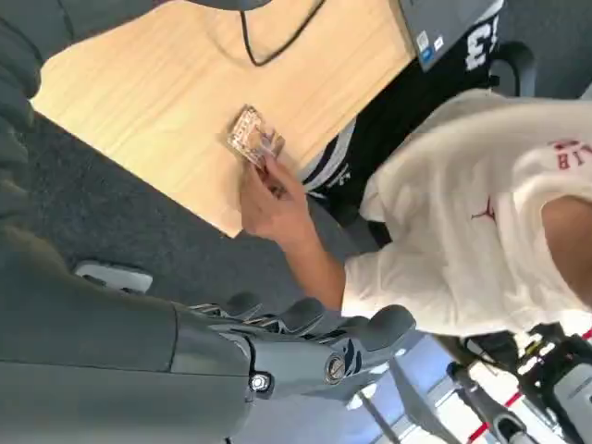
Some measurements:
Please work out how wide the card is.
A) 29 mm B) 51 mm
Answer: B
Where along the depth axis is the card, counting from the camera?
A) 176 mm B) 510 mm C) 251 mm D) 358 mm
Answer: B
